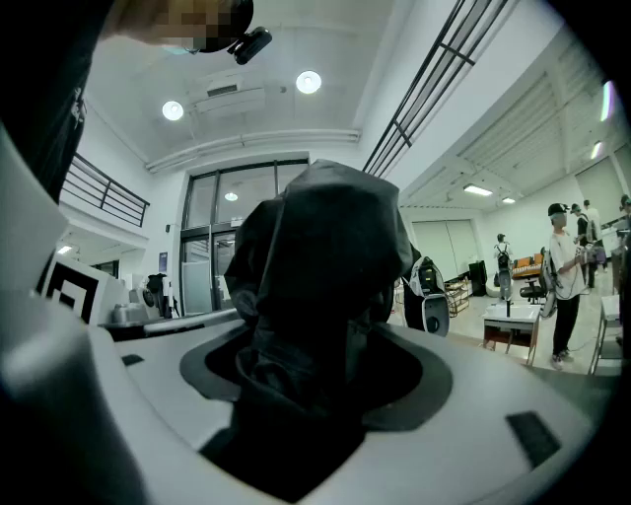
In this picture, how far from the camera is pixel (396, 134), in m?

2.061 meters, roughly.

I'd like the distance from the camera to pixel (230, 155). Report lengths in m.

The camera is 3.257 meters from pixel (230, 155).

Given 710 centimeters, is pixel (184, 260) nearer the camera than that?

Yes.

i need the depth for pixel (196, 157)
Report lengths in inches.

It's roughly 118.7 inches from the lens.

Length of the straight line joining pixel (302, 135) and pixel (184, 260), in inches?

They're about 170.6 inches apart.

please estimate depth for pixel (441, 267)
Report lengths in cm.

About 348.5 centimeters from the camera.

